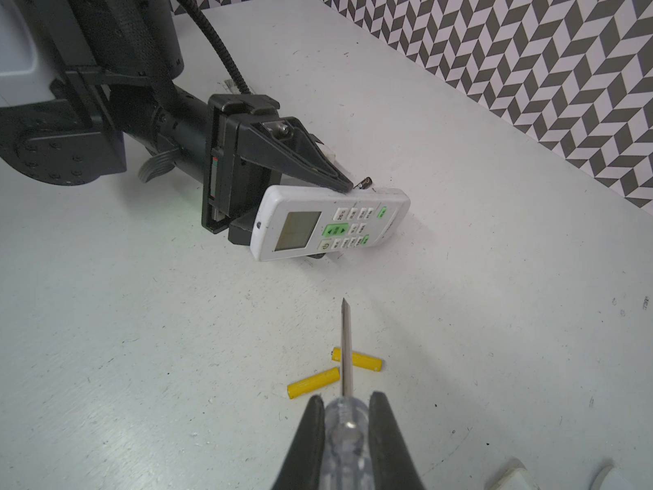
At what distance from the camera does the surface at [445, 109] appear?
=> Around 47.1 cm
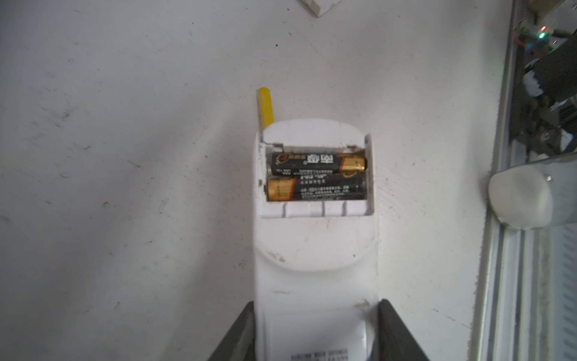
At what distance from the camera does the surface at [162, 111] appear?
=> Around 15.4 cm
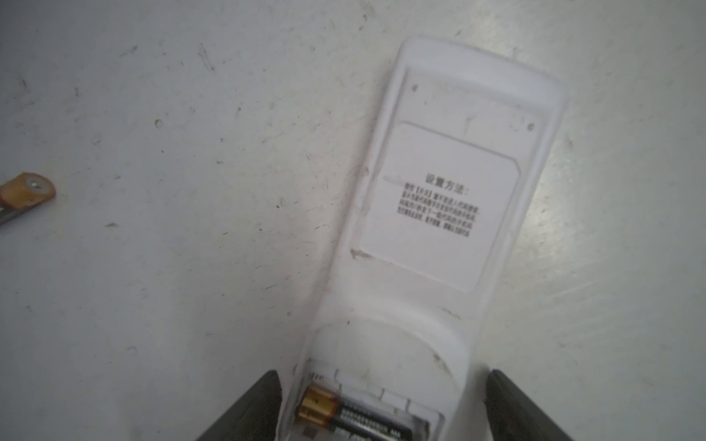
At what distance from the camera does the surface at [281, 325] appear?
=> Around 10.4 cm
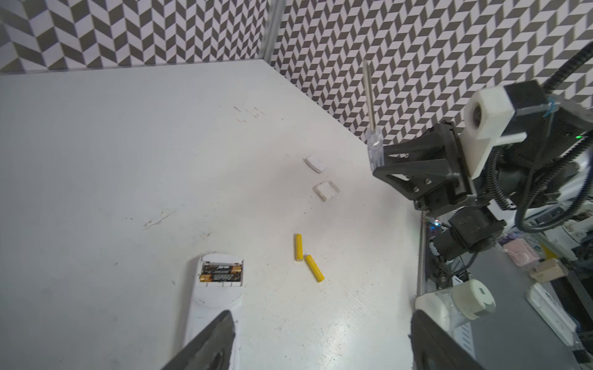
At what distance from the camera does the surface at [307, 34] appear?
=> Around 67.8 cm
